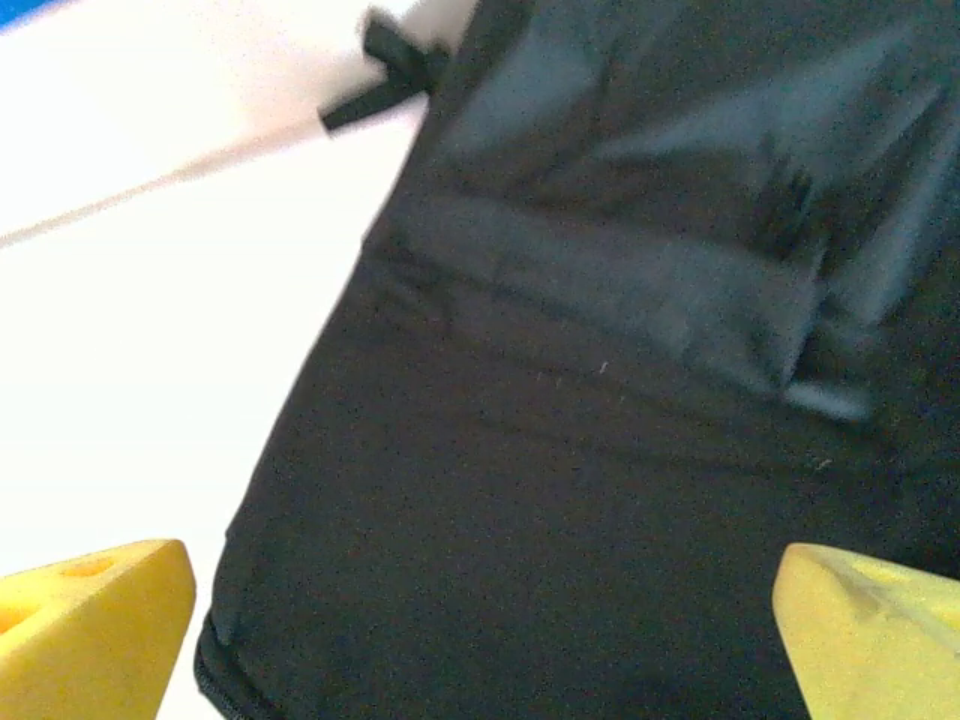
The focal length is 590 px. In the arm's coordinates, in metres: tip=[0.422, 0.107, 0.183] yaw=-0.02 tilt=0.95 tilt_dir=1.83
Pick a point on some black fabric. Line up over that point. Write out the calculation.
Black fabric: pixel (525, 495)
Where the gripper would land: (620, 605)
Offset right in the image ~ -0.034 m
Offset up in the image ~ 0.041 m
Image right, in the arm's axes = (cos(yaw), sin(yaw)) = (cos(-0.02), sin(-0.02)) = (1.000, -0.020)
Image up, in the arm's axes = (-sin(yaw), cos(yaw)) = (0.020, 1.000)
Move = offset right * image right + offset up * image up = -0.034 * (1.000, -0.020) + 0.041 * (0.020, 1.000) = (-0.033, 0.042) m
Target = tip + move = (0.422, 0.107) + (-0.033, 0.042) = (0.389, 0.149) m
Distance to move = sqrt((-0.033)**2 + 0.042**2) = 0.053 m
Lined up before the move (within 0.02 m)? 0.053 >= 0.02, so no
